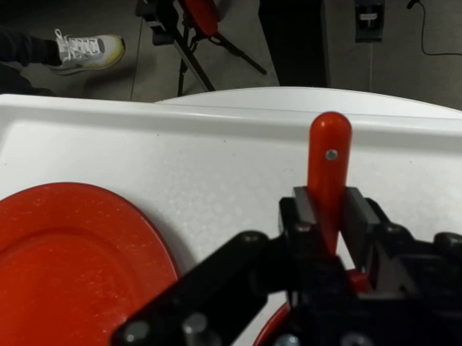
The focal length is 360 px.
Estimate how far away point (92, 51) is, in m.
1.133
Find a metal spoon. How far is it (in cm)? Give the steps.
Location: (329, 167)
Opposite edges: (307, 180), (345, 184)
Size in pixels = √((345 - 307)² + (184 - 180)²) = 38 px
Real size ≈ 1.7 cm
Distance = focal length × real size / size in pixels = 360 × 1.7 / 38 = 16.1 cm
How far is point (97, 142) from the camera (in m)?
0.333
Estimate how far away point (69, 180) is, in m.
0.328
